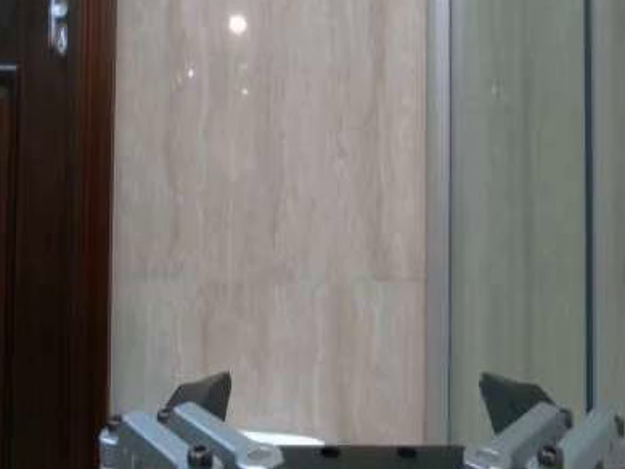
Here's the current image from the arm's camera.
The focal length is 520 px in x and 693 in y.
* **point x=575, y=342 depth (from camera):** 48.8 centimeters
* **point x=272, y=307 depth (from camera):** 83.0 centimeters
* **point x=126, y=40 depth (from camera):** 81.6 centimeters
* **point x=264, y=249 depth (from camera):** 83.1 centimeters
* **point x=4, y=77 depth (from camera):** 89.1 centimeters
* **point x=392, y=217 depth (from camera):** 85.1 centimeters
